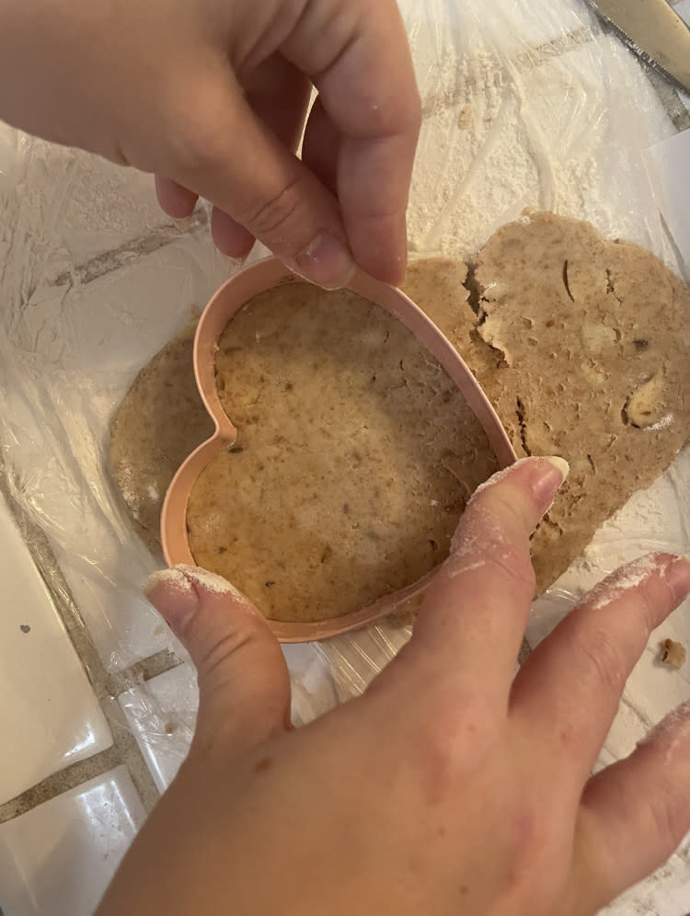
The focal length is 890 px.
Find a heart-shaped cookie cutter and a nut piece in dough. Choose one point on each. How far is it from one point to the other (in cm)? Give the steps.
Heart-shaped cookie cutter: at (227, 431), depth ~ 19.9 cm
Nut piece in dough: at (647, 403), depth ~ 20.4 cm
Difference in the image plane ~ 9.6 cm
Depth difference = 20.4 - 19.9 = 0.5 cm
Straight-line distance = sqrt(difference in the image plane**2 + depth difference**2) = sqrt(9.6**2 + 0.5**2) = 9.6 cm
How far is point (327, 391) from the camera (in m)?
0.202
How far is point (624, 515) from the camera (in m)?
0.209
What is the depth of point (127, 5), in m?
0.132
